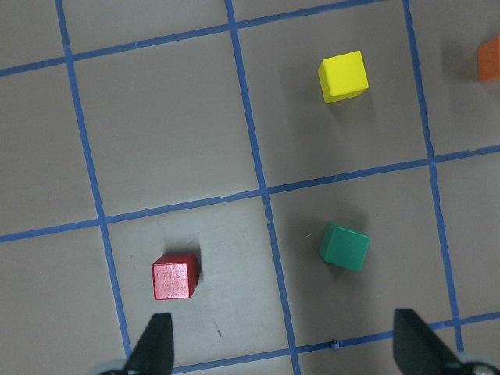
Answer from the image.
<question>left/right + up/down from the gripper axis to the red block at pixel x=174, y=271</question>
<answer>Left 0.118 metres, then down 0.088 metres</answer>
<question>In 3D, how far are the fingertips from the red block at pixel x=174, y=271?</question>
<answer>Approx. 0.345 metres</answer>
